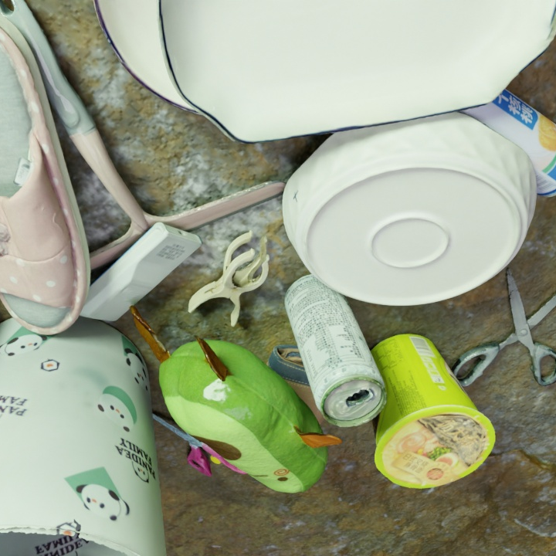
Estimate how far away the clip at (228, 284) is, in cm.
64.6
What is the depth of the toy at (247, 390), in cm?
63.6
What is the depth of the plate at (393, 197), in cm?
58.4
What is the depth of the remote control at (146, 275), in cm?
62.3
